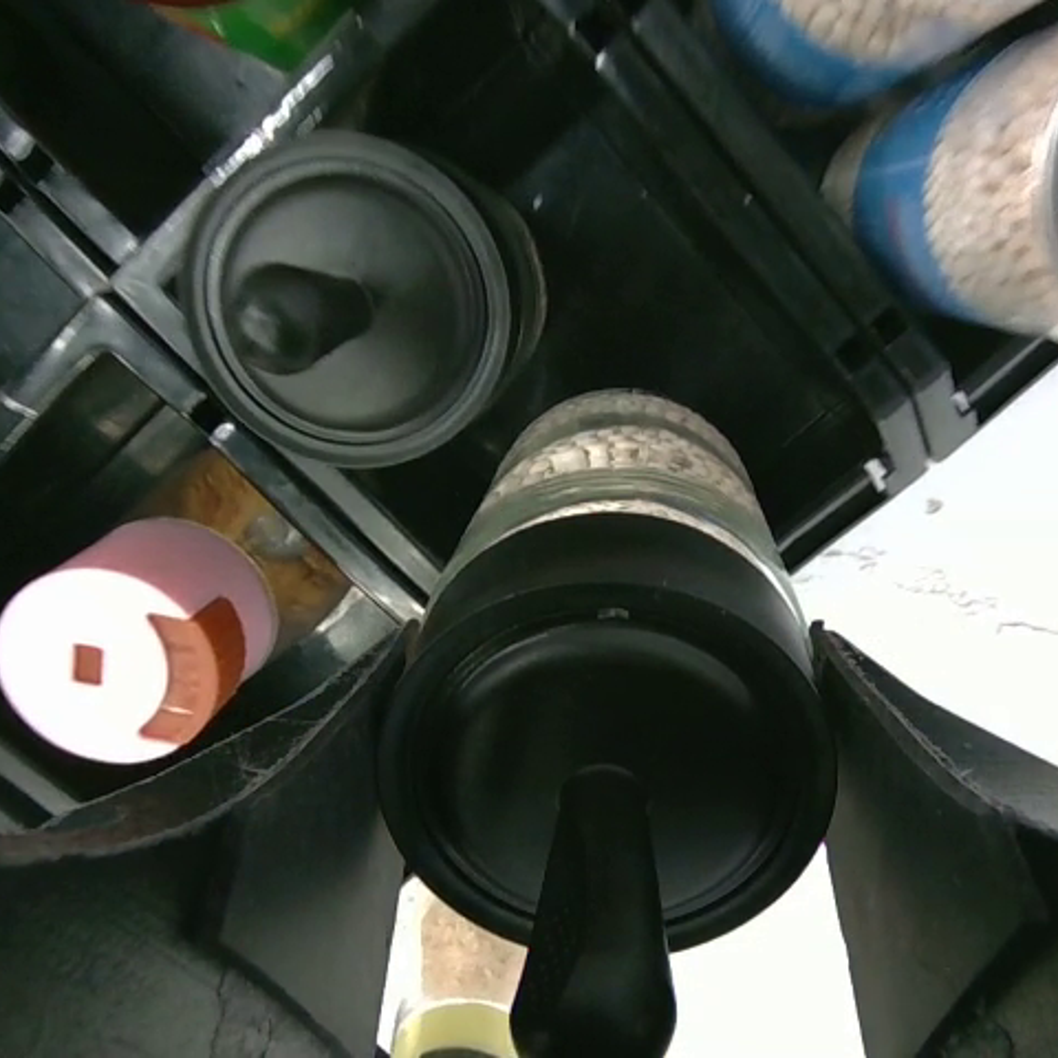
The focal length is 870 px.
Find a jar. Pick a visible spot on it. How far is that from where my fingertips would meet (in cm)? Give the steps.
Where the fingertips would meet: at (617, 651), depth ≈ 14.9 cm
Jar: at (131, 644), depth ≈ 18.1 cm
Ahead = object depth − fingertip depth = 18.1 − 14.9 = 3.2 cm
Right of the fingertips ≈ -10.3 cm
Down from the fingertips ≈ 0.3 cm
Total distance = √(ahead² + right² + down²) = √(3.2² + (-10.3)² + 0.3²) = 10.8 cm
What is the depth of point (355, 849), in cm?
10.3
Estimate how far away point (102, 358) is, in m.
0.195
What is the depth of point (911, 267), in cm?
19.4
